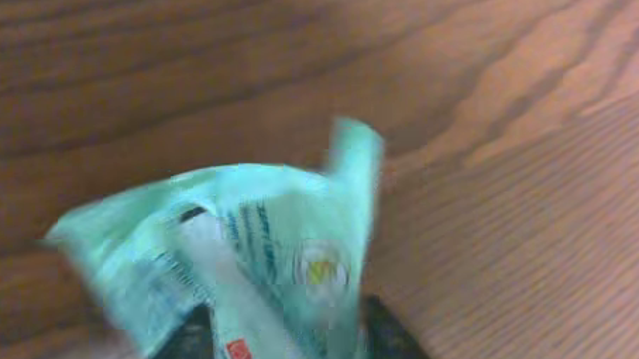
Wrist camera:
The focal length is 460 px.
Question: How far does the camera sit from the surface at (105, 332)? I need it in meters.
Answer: 0.116 m

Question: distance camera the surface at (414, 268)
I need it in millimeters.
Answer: 165 mm

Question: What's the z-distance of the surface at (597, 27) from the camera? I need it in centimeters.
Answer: 23.8 cm

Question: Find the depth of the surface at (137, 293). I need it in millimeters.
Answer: 118 mm

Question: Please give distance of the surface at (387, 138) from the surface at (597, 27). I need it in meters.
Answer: 0.147 m

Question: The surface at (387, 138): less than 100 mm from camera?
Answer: no

